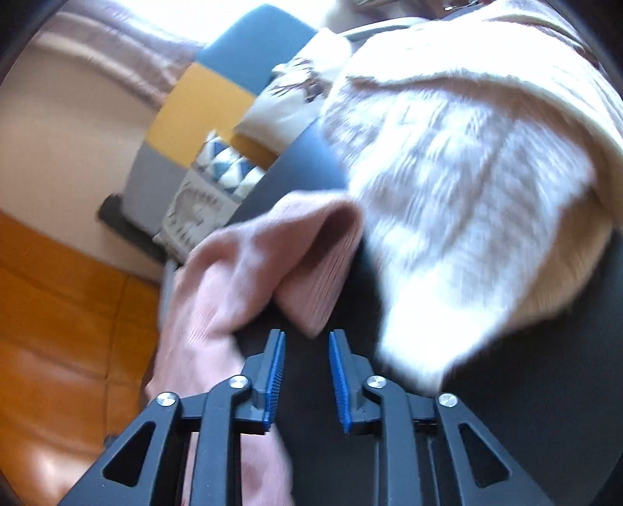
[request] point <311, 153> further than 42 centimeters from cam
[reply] No.
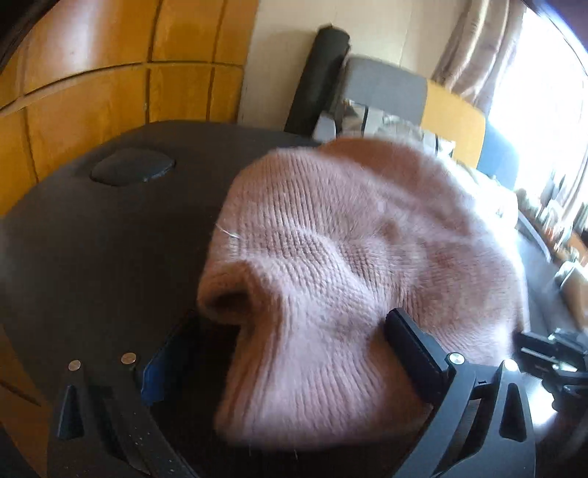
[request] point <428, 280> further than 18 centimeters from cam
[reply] No.
